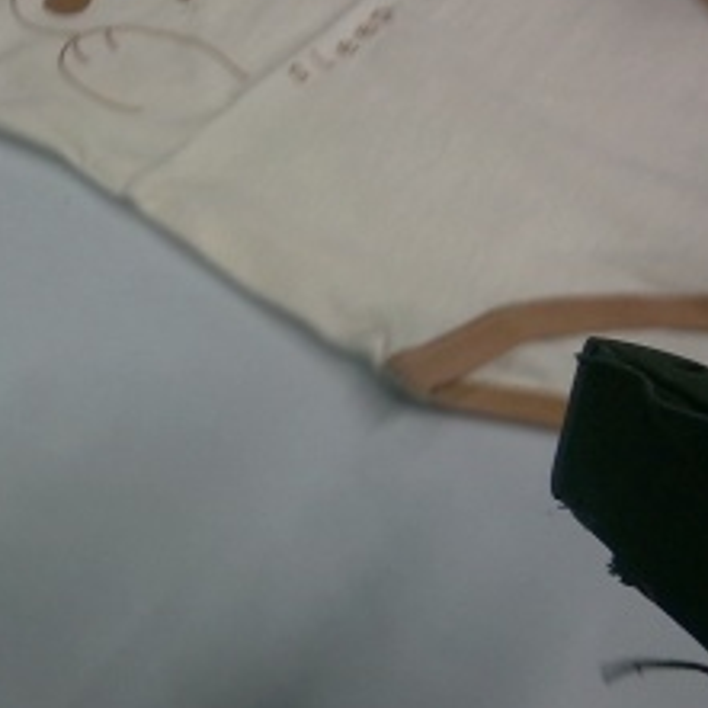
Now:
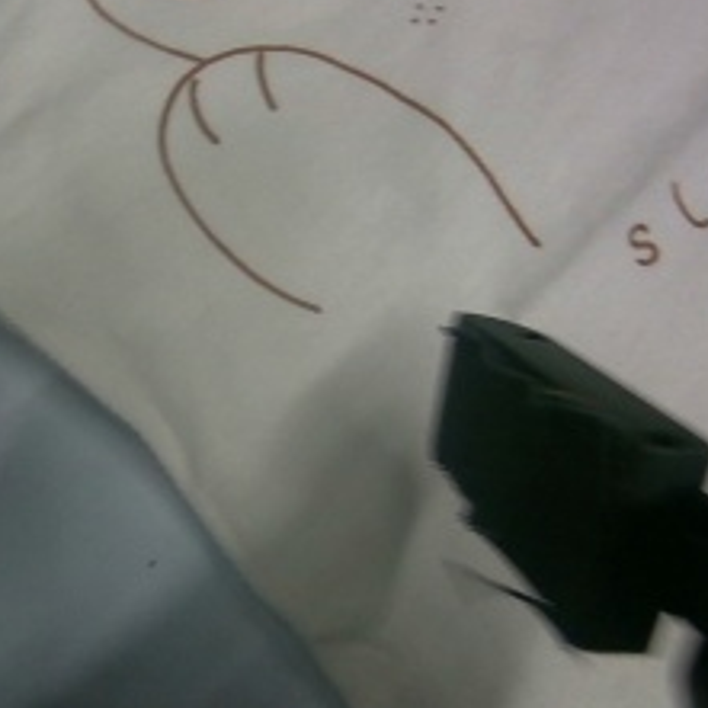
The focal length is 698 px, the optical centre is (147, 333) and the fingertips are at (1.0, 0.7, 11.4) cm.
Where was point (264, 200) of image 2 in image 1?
[111, 77]
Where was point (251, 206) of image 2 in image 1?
[105, 80]
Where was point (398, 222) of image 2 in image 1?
[176, 78]
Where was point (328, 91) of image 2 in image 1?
[141, 39]
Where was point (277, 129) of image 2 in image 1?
[116, 54]
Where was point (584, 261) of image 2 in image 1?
[267, 81]
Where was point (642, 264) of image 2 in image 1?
[295, 81]
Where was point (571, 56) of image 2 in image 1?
[263, 13]
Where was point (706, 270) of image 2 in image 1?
[327, 82]
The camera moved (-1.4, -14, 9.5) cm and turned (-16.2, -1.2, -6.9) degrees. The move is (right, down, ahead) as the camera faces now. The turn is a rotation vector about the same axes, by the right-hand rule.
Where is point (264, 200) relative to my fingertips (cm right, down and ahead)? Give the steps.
Match in image 1: (111, 77)
Lens distortion: small
Without the rotation = (111, 77) rotated by (16.2, 1.2, 6.9) degrees = (170, -182)
Shift in y = -182 - 200 = -382 px
Pixels from centre = -182 - 333 = -515 px
Depth = (focal length · move down - pixels from centre · move ahead) / shift = (698 · (-14) - (-515) · 9.5) / (-382) = (-9772 - (-4892.5)) / (-382) = -4879.5 / (-382) = 12.8 cm
Right of the camera = (x - centre x) · depth / focal length = (264 - 147) · 12.8 / 698 = 2.1 cm
Down from the camera = (y - centre y) · depth / focal length = (200 - 333) · 12.8 / 698 = -2.4 cm
From the fingertips = (right, down, depth) - fingertips = (2.1, -2.4, 12.8) - (1.0, 0.7, 11.4) = (1.1, -3.1, 1.4) cm
Between the fingers? no
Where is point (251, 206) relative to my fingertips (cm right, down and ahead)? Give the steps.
Match in image 1: (105, 80)
Lens distortion: small
Without the rotation = (105, 80) rotated by (16.2, 1.2, 6.9) degrees = (163, -179)
Shift in y = -179 - 206 = -385 px
Pixels from centre = -179 - 333 = -512 px
Depth = (focal length · move down - pixels from centre · move ahead) / shift = (698 · (-14) - (-512) · 9.5) / (-385) = (-9772 - (-4864)) / (-385) = -4908 / (-385) = 12.7 cm
Right of the camera = (x - centre x) · depth / focal length = (251 - 147) · 12.7 / 698 = 1.9 cm
Down from the camera = (y - centre y) · depth / focal length = (206 - 333) · 12.7 / 698 = -2.3 cm
From the fingertips = (right, down, depth) - fingertips = (1.9, -2.3, 12.7) - (1.0, 0.7, 11.4) = (0.9, -3.0, 1.3) cm
Between the fingers? no
